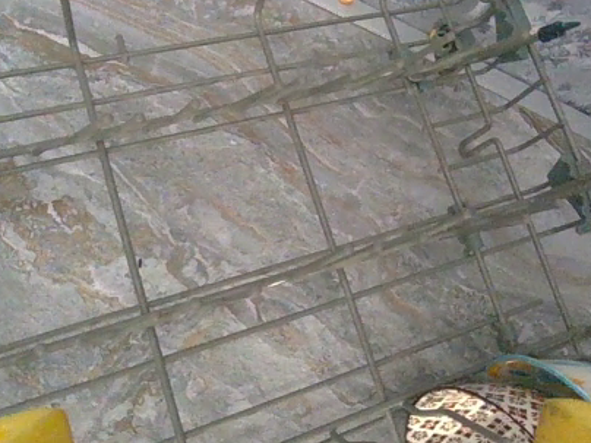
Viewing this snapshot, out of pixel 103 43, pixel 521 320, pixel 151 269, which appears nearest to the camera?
pixel 151 269

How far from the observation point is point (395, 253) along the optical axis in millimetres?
379

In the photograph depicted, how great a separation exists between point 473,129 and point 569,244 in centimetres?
11.0

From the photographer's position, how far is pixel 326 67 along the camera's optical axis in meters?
0.402

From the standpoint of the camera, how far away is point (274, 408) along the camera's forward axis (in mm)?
333

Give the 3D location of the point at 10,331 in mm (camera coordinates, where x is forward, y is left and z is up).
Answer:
(309, 154, -59)

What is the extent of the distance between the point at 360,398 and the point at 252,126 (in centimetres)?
18.6

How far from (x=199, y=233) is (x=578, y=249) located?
0.275m

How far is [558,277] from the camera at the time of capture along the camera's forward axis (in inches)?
16.00

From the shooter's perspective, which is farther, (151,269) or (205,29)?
(205,29)

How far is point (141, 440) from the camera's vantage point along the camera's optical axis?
0.311 meters

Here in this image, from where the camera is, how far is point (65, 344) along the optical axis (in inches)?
12.21

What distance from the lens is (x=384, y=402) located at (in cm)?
31.7

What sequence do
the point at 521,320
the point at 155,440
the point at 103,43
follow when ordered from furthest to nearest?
the point at 521,320 → the point at 103,43 → the point at 155,440

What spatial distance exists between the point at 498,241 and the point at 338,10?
20.8 cm

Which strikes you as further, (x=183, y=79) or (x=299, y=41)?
(x=299, y=41)

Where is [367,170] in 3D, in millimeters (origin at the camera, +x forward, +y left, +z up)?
(389, -49, 35)

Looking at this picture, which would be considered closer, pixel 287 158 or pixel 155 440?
pixel 155 440

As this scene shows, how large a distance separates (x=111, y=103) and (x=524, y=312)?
1.004 ft

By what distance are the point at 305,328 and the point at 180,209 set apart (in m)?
0.105

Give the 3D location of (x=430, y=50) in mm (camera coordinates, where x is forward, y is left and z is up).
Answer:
(394, -94, 119)

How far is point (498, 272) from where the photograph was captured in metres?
0.395

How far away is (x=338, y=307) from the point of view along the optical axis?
1.177ft
